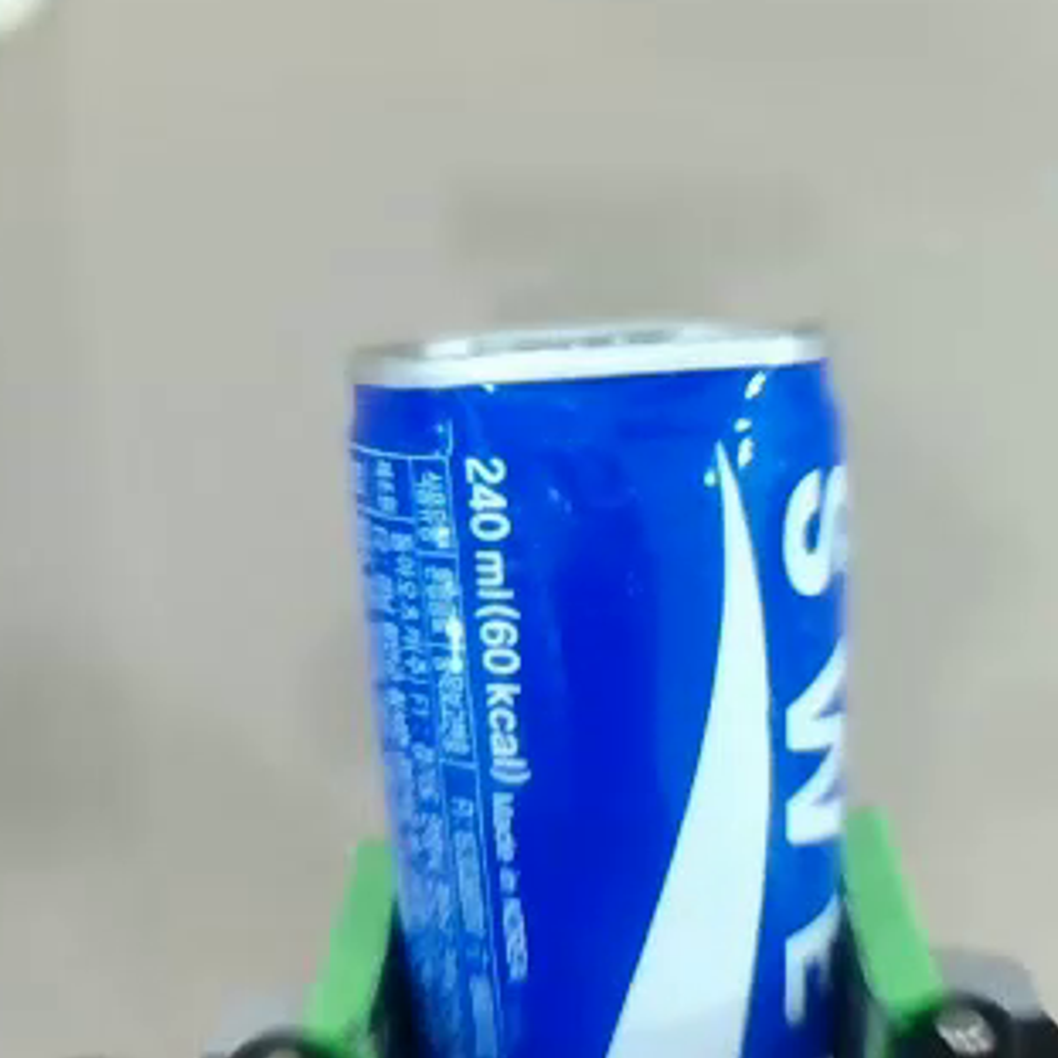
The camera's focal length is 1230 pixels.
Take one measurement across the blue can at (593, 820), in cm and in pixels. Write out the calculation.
Actual size ≈ 4.4 cm
Opposite edges: (397, 828), (842, 812)
Size in pixels = √((842 − 397)² + (828 − 812)²) = 445 px
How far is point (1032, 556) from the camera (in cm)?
28.7
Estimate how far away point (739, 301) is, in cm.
27.3
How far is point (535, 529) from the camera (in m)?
0.10
